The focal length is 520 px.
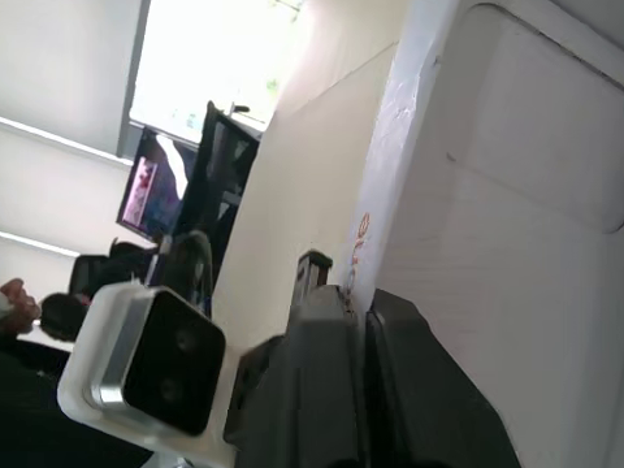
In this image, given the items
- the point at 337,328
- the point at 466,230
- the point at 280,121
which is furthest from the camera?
the point at 280,121

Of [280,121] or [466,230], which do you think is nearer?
[466,230]

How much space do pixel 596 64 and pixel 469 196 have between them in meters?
0.06

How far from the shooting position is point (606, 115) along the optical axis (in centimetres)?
14.4

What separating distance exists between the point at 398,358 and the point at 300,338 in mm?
14

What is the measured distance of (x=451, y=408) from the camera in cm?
6.3

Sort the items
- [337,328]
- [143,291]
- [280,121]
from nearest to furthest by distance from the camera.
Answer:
[337,328]
[143,291]
[280,121]

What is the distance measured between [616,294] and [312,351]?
4.29 inches

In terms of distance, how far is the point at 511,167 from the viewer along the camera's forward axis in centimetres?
13.1

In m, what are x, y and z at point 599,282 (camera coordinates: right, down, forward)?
(0.078, 0.013, 0.138)

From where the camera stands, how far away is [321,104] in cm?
54.7

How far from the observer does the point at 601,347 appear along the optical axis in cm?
13.6

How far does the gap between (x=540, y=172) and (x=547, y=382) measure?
0.05 m

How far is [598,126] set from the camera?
0.14 meters

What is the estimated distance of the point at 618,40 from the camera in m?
0.14

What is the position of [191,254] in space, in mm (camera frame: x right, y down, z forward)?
(-52, 9, 222)

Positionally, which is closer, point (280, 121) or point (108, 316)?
point (108, 316)

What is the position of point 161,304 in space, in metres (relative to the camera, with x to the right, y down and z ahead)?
(-0.052, 0.025, 0.176)

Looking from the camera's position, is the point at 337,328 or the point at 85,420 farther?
the point at 85,420

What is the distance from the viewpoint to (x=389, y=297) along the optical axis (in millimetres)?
84

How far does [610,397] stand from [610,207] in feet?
0.17

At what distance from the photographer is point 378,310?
0.260ft
